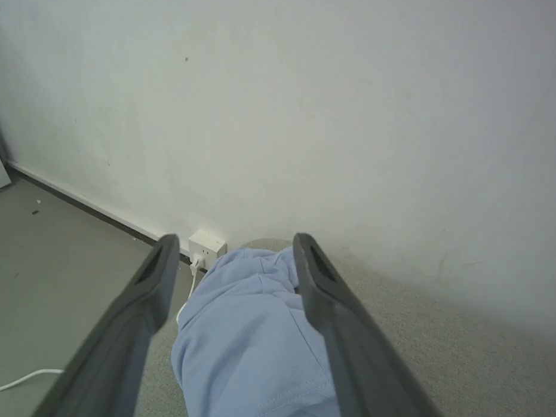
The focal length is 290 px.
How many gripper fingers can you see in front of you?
I can see two gripper fingers.
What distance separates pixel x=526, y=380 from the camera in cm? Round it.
Looks like 34cm.
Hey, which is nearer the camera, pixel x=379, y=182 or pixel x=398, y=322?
The nearer one is pixel x=398, y=322.
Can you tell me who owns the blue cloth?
I can't tell who owns the blue cloth from a photo.
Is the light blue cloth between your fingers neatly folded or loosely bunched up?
The light blue cloth is loosely bunched up.
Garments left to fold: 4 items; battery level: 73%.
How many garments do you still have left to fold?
I have 4 items left to fold.
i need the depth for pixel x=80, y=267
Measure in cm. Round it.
Estimated at 83cm.
